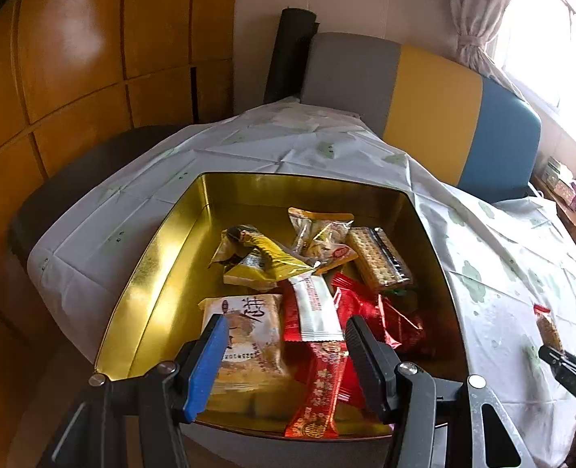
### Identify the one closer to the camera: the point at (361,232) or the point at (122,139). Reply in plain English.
It's the point at (361,232).

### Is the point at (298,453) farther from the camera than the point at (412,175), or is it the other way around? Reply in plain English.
The point at (412,175), by depth.

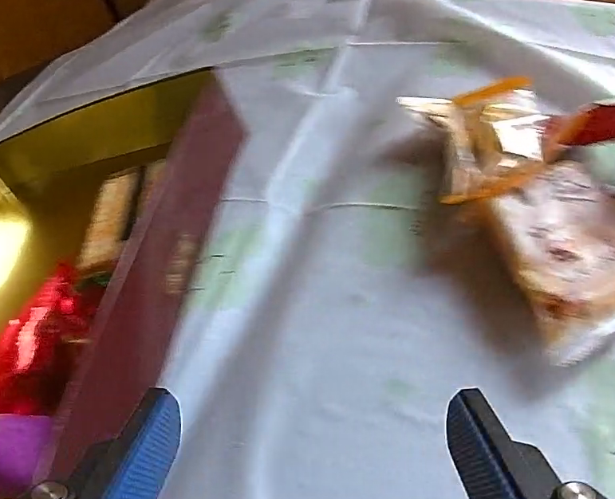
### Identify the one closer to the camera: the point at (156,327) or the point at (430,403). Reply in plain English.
It's the point at (430,403).

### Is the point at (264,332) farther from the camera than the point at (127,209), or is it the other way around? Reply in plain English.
The point at (127,209), by depth.

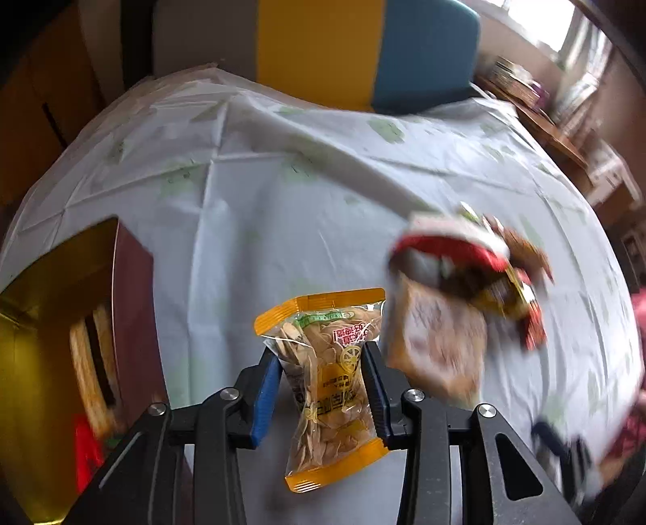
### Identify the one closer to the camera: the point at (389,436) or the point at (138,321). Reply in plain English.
It's the point at (389,436).

